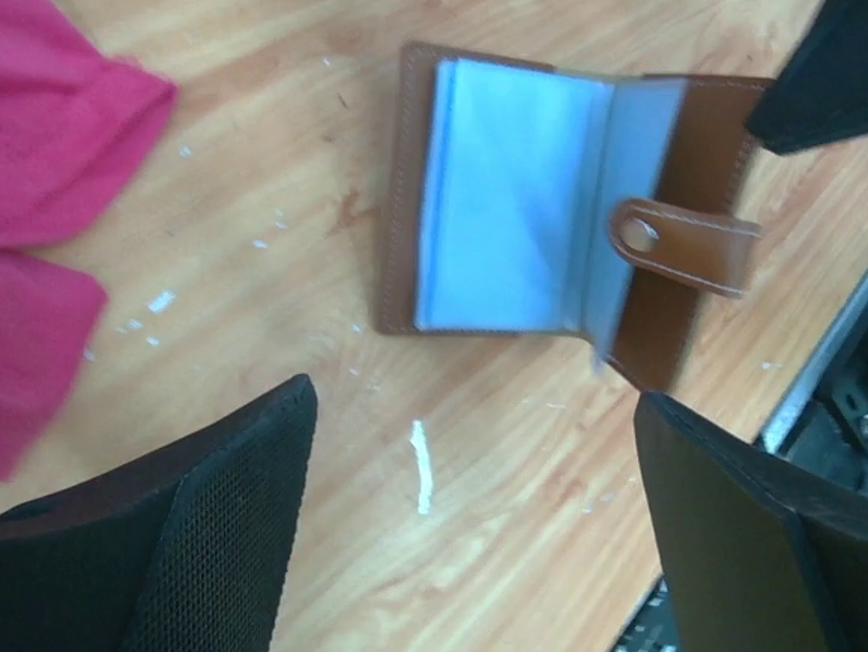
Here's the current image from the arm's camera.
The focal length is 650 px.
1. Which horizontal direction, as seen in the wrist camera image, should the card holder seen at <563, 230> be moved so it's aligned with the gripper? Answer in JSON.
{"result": "left"}
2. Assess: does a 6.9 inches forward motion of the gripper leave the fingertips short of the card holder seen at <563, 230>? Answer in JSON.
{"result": false}
